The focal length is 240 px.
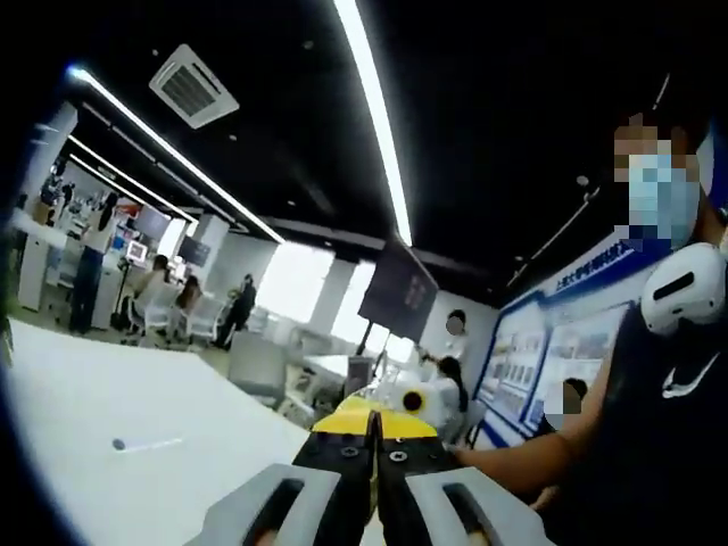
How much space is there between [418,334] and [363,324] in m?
3.408

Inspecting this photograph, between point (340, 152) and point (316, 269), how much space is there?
314.1cm

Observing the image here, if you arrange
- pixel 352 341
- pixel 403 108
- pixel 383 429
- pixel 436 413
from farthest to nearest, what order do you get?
1. pixel 352 341
2. pixel 403 108
3. pixel 436 413
4. pixel 383 429

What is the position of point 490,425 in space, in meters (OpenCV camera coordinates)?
(1.389, 1.586, 2.363)

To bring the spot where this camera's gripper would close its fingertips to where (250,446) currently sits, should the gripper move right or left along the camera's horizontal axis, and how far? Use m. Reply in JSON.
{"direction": "left", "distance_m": 0.377}

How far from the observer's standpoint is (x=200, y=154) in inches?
95.04

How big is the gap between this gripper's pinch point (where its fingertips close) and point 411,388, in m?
0.142

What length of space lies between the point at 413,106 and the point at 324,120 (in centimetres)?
85.7

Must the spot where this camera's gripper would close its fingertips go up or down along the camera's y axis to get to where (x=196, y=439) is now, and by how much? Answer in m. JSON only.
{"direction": "down", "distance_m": 0.346}

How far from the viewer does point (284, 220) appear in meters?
4.351

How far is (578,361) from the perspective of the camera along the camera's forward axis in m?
1.276

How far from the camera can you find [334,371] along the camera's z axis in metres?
2.135

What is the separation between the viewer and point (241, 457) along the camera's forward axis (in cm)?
47.3

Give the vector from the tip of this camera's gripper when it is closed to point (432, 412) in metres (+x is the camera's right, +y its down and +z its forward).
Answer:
(0.064, 0.077, 0.111)

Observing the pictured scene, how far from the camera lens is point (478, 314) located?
166.78 inches

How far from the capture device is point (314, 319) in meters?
4.746

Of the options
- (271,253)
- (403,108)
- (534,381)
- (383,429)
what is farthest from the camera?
(271,253)

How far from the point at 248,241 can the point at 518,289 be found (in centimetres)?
598.8

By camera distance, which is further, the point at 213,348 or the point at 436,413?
the point at 213,348

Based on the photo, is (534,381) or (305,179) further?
(305,179)

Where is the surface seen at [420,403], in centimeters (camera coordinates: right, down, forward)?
(4.8, 11.7, 24.0)

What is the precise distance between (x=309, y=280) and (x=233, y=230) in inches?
107.38

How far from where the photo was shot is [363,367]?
3.590ft

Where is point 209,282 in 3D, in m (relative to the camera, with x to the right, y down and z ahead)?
(-4.264, -0.314, 5.116)

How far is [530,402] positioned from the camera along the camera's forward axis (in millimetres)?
1755

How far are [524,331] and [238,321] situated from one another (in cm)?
409.8

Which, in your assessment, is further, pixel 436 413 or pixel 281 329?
pixel 281 329
